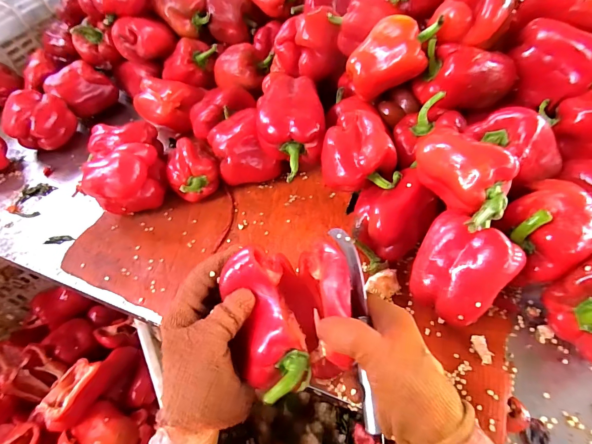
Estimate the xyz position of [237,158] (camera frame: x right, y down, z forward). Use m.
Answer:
(-0.077, -0.084, 0.434)

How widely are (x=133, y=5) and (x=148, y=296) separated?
0.459 metres

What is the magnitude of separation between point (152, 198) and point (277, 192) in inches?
6.70

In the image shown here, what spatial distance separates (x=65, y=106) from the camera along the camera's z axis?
551mm

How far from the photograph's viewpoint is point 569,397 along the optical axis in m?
0.302

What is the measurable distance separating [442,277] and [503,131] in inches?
7.10

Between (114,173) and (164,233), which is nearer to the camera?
(114,173)

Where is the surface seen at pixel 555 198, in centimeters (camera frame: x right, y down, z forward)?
(24.8, -2.3, 31.6)

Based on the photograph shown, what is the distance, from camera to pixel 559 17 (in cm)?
38.9

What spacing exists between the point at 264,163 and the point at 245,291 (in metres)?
0.201

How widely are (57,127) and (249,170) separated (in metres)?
0.357

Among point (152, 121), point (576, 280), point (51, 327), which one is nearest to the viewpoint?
point (576, 280)

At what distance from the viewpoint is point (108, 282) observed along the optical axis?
40.4 centimetres

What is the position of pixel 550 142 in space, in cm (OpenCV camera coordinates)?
(26.9, -8.4, 34.8)

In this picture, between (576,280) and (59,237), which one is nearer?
(576,280)

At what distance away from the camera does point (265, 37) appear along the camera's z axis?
53.8 centimetres

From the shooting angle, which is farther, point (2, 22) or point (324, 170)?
point (2, 22)

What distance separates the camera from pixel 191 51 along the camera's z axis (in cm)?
54.3

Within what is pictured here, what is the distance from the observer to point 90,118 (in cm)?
58.7

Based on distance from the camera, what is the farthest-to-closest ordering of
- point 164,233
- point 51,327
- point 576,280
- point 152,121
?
point 51,327
point 152,121
point 164,233
point 576,280

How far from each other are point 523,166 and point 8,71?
880mm

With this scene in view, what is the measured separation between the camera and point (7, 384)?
553mm

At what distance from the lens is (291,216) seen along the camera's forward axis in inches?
17.60
